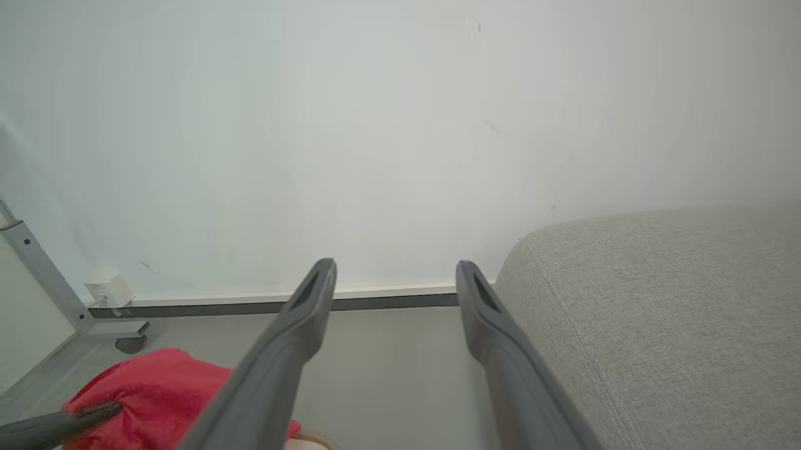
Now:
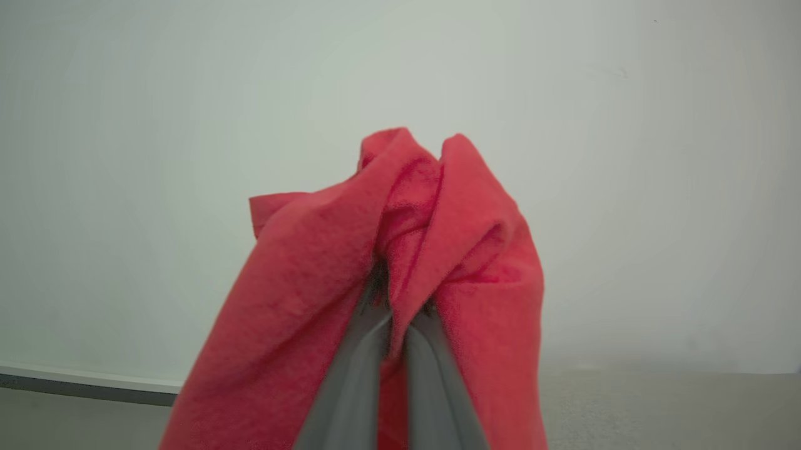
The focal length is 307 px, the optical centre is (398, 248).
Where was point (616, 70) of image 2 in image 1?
out of view
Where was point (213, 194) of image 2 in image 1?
[321, 108]
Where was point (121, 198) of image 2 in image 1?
[248, 135]
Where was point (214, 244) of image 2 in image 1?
[333, 158]
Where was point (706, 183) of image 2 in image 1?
out of view
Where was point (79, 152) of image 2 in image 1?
[204, 102]
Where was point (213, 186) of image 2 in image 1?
[320, 100]
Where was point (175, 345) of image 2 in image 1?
[322, 257]
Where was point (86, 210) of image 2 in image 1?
[225, 155]
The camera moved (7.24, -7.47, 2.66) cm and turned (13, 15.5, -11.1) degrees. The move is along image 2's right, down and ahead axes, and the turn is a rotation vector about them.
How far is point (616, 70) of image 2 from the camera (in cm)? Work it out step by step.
Same point in image 1: out of view, so can't triangulate
Estimated depth: about 53.1 cm
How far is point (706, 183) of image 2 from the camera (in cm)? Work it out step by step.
Same point in image 1: out of view, so can't triangulate
Estimated depth: about 60.9 cm
